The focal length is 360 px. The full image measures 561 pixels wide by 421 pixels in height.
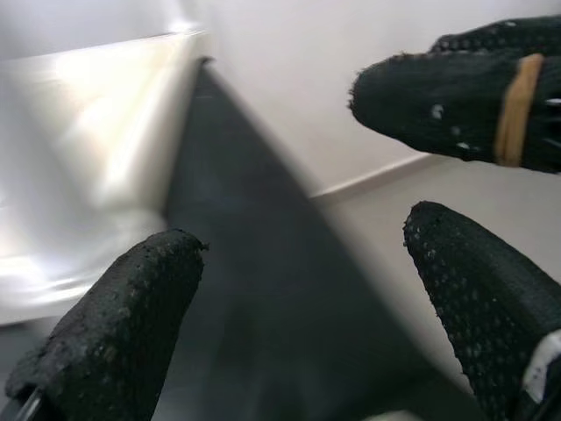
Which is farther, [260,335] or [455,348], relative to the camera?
[260,335]

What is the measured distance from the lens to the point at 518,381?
0.061 m

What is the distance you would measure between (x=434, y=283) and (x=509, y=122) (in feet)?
0.142

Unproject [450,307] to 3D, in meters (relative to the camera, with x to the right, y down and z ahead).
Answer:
(0.037, 0.022, 0.078)

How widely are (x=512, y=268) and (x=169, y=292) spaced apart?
70 millimetres

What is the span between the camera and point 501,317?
0.207ft

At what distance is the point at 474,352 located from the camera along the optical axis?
0.071 m

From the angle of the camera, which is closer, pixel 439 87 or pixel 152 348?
pixel 152 348

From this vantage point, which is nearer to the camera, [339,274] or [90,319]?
[90,319]

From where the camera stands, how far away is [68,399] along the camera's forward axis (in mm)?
53

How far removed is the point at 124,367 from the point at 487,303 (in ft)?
0.220

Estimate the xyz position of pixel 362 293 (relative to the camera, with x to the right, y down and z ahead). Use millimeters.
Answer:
(37, 39, 167)

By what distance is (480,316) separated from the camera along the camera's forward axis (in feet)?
0.226

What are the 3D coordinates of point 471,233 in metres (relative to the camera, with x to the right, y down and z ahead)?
(0.042, 0.005, 0.080)

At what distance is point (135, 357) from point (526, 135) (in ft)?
0.325

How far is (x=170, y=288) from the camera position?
0.079 metres

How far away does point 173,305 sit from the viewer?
0.081 m

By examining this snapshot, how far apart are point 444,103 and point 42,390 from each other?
0.103m

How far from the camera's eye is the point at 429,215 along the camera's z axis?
0.309 ft

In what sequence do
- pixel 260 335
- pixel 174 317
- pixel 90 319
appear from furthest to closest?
1. pixel 260 335
2. pixel 174 317
3. pixel 90 319

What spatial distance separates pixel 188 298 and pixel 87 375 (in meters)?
0.039

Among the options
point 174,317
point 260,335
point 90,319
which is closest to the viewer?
point 90,319

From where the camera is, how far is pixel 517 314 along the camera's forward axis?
6.0 centimetres
